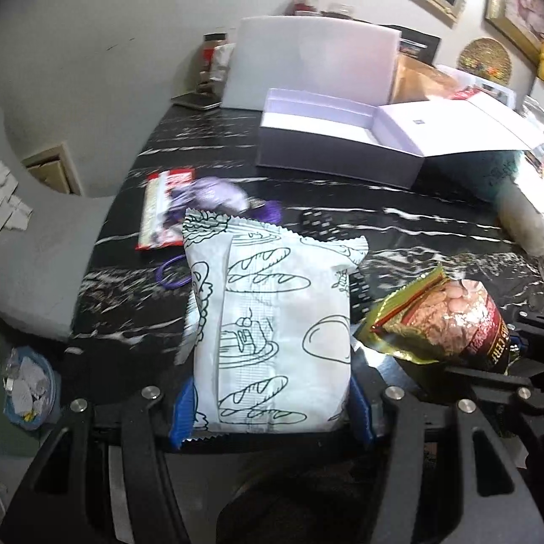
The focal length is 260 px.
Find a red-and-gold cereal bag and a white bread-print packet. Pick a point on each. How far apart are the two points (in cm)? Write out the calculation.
Red-and-gold cereal bag: pixel (444, 323), depth ≈ 10.0 cm
White bread-print packet: pixel (272, 319), depth ≈ 9.1 cm
Offset in the image plane ≈ 8.1 cm
Depth offset = 10.0 - 9.1 = 0.9 cm
Distance = √(offset in the image plane² + depth offset²) = √(8.1² + 0.9²) = 8.1 cm
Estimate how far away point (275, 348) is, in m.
0.088
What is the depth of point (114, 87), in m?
0.505
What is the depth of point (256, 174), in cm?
31.7
